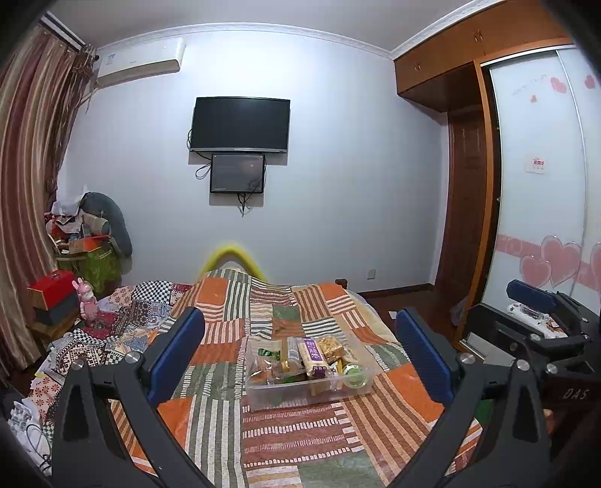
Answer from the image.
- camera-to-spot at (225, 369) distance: 1.5 feet
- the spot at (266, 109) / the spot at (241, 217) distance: 2.8 feet
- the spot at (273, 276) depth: 6.1 feet
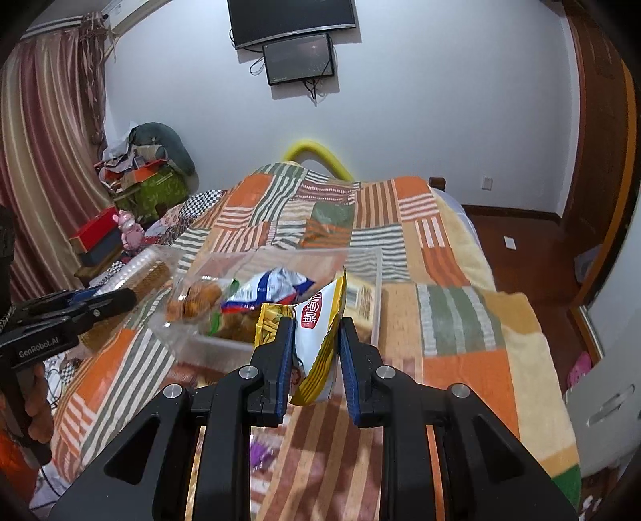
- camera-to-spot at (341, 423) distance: 0.6 feet
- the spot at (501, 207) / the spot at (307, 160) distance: 4.8 feet
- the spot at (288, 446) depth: 0.6 feet
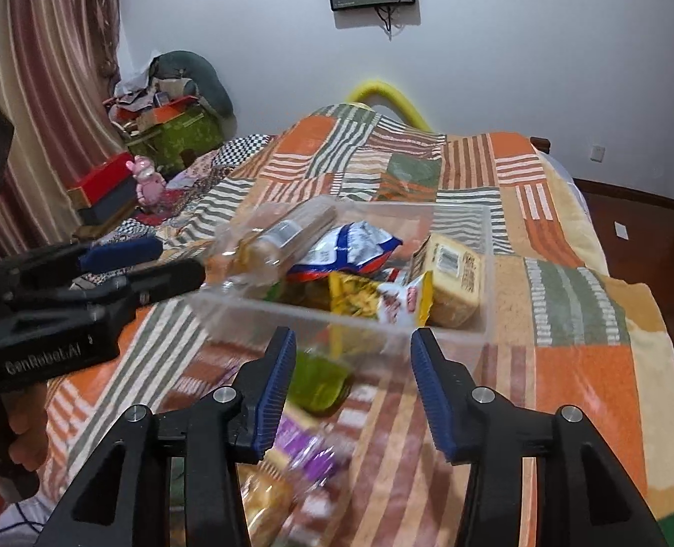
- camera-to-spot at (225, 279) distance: 0.8 feet
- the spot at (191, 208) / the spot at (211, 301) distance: 2.5 feet
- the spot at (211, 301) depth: 0.8 feet
